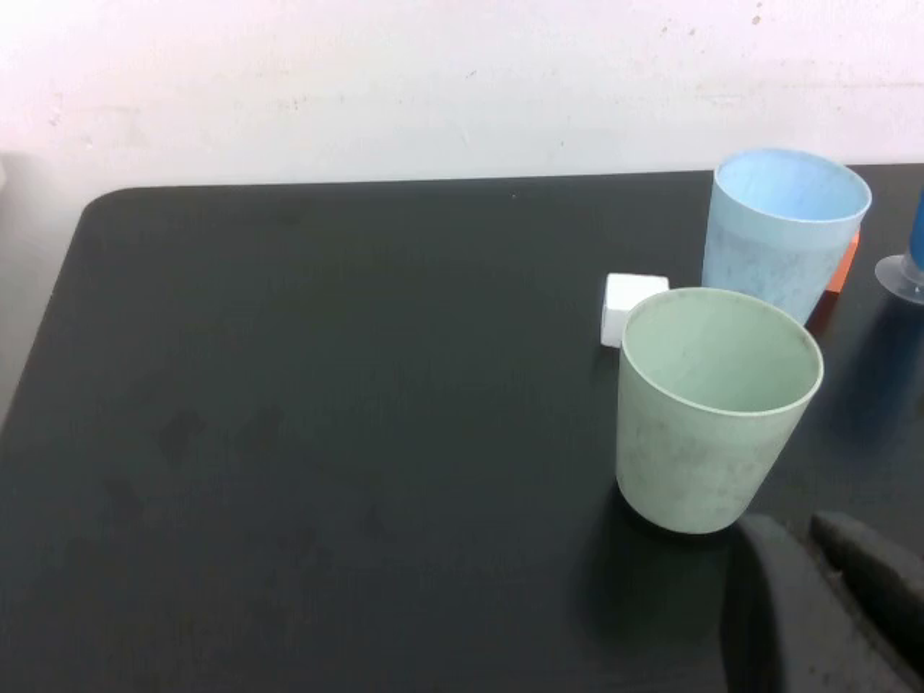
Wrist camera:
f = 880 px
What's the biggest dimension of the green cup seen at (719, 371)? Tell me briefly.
10.4 centimetres end to end.
